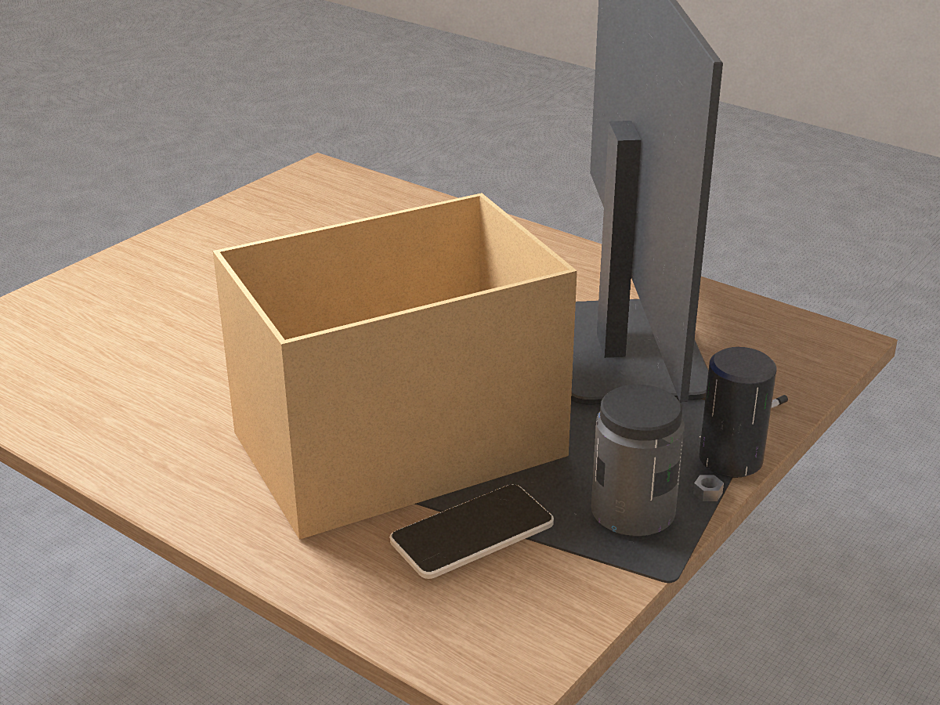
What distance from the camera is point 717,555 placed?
2330mm

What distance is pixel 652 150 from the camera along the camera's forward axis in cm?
131.6

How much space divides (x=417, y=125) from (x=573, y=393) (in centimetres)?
277.9

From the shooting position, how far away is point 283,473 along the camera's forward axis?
1234 millimetres

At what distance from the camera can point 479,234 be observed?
141.2 cm

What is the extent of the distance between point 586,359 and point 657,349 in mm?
88

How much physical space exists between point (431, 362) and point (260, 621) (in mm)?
1120

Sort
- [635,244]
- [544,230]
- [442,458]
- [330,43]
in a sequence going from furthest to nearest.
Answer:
[330,43] > [544,230] > [635,244] > [442,458]

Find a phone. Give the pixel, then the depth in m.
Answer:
[471,530], 1.240 m

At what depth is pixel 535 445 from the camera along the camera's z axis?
132.8 centimetres

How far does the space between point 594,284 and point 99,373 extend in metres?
0.630

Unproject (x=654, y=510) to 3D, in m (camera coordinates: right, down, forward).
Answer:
(0.175, 0.150, 1.224)

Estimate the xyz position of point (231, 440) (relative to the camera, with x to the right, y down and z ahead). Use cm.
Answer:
(-25.6, 9.5, 138.7)

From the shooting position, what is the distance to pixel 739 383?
1261 millimetres

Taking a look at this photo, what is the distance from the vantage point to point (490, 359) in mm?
1245

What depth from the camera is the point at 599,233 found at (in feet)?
11.299

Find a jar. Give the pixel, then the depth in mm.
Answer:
[637,460], 1190 mm

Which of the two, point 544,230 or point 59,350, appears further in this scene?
point 544,230

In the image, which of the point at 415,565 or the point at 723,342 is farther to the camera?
the point at 723,342
